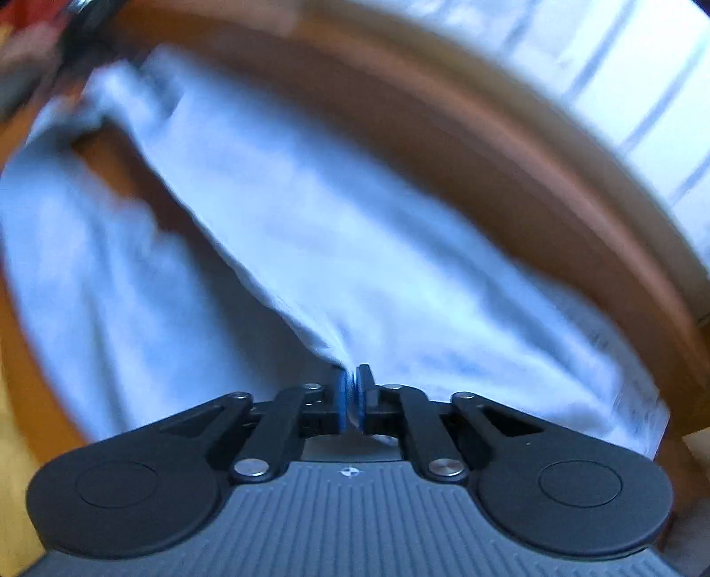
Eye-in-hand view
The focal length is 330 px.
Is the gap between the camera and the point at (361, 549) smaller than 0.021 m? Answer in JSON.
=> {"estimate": false}
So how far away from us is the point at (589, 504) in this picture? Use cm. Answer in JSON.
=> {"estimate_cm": 4.3}
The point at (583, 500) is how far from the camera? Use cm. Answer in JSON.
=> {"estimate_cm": 4.4}
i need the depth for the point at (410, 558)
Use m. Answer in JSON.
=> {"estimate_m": 0.040}
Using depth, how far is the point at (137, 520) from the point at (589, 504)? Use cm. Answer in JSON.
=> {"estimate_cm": 8.3}
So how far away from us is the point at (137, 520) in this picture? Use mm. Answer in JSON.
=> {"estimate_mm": 39}
